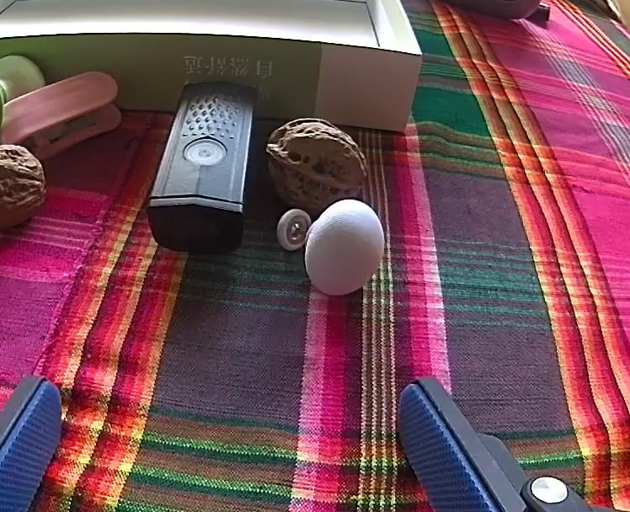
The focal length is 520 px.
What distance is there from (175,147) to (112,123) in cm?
5.2

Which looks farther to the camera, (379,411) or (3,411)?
(379,411)

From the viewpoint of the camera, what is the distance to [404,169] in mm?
187

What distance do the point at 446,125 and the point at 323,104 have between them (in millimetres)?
56

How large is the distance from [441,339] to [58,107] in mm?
145

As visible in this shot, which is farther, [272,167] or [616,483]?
[272,167]

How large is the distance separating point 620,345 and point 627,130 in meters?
0.152

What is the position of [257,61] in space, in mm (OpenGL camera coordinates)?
(-19, 70, -176)

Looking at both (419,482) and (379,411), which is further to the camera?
(379,411)

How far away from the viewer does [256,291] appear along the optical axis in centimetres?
14.2

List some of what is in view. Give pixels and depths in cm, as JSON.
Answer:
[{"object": "white ball", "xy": [345, 247], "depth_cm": 13.1}, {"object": "open green box", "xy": [146, 77], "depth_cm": 18.0}, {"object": "black remote", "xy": [205, 165], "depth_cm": 14.3}]

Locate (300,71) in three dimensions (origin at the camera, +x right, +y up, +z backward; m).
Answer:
(-0.004, 0.067, -0.179)

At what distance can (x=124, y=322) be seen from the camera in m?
0.130

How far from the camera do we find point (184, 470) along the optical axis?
0.105 meters

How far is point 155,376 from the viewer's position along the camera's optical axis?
0.396 feet

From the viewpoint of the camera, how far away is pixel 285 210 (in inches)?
6.49

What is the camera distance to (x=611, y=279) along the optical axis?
16.3cm

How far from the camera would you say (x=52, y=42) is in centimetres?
16.6
